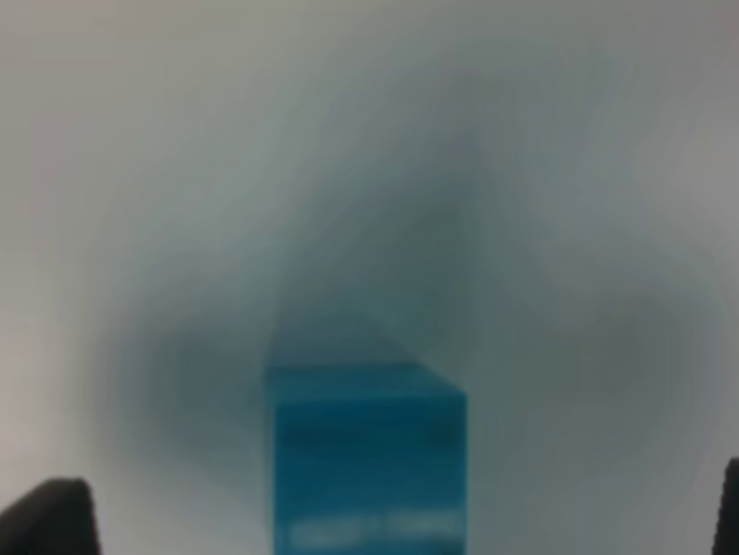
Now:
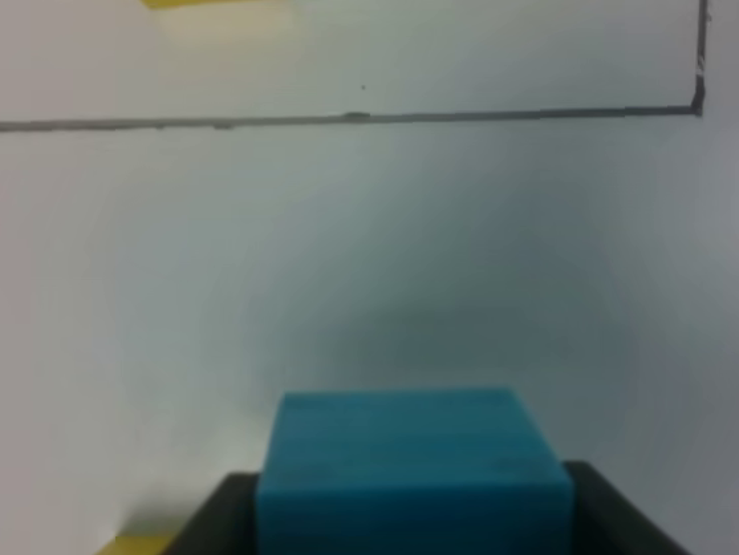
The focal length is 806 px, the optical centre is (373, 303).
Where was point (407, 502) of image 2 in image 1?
moved
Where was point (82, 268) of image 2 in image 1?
out of view
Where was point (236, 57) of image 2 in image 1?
out of view
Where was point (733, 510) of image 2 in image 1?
out of view
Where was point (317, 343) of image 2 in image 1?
out of view
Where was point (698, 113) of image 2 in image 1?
out of view
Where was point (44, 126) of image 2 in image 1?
out of view
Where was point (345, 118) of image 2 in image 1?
out of view
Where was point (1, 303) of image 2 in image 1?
out of view
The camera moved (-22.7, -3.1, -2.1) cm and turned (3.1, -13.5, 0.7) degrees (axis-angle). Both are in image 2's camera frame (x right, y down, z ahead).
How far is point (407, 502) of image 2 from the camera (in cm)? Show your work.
Match in image 1: it moved, so can't triangulate
Depth ≈ 10.0 cm
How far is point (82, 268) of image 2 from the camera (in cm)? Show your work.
Match in image 1: out of view, so can't triangulate
Depth ≈ 23.0 cm
